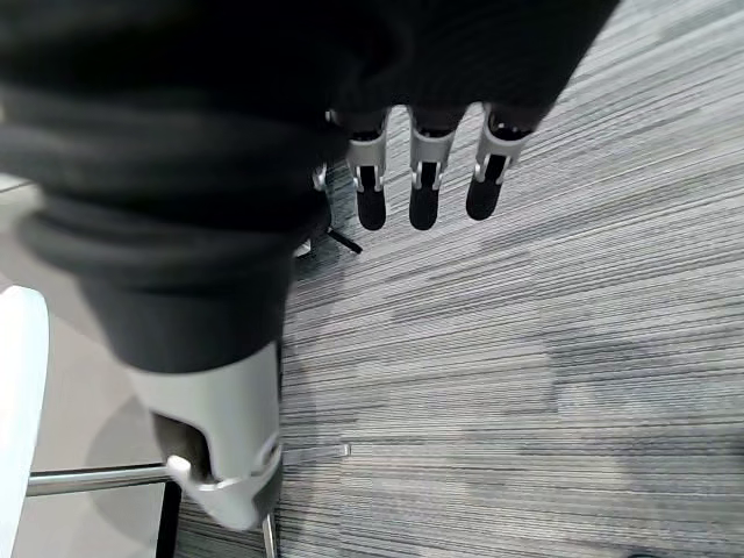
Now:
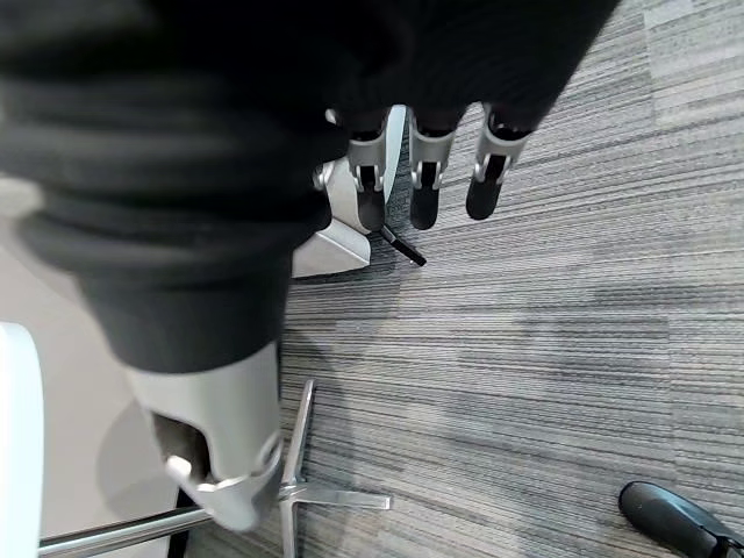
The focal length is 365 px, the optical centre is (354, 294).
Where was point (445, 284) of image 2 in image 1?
[378, 263]
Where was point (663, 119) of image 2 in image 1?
hidden
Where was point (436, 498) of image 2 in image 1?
[384, 434]
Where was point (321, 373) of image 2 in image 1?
[286, 360]
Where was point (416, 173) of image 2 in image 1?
on the gripper
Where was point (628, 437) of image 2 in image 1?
[515, 344]
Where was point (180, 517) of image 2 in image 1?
[160, 469]
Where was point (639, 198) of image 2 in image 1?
hidden
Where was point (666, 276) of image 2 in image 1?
[525, 219]
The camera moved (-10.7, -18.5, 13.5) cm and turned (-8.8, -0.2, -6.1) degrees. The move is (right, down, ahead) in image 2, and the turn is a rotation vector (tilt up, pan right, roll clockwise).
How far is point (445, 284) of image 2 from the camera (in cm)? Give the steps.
Same point in image 1: (378, 263)
Lens distortion: small
Without the rotation = (378, 263) rotated by (8.8, 0.2, 6.1) degrees = (386, 208)
Shift in y = 208 − 284 = -76 px
Pixels from centre = 208 − 294 = -86 px
Depth = (focal length × move down − pixels from centre × move ahead) ÷ shift = (365 × (-18.5) − (-86) × 13.5) ÷ (-76) = (-6752.5 − (-1161)) ÷ (-76) = -5591.5 ÷ (-76) = 73.6 cm
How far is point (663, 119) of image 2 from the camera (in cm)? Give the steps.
Same point in image 1: hidden, so can't triangulate
Depth ≈ 56.9 cm
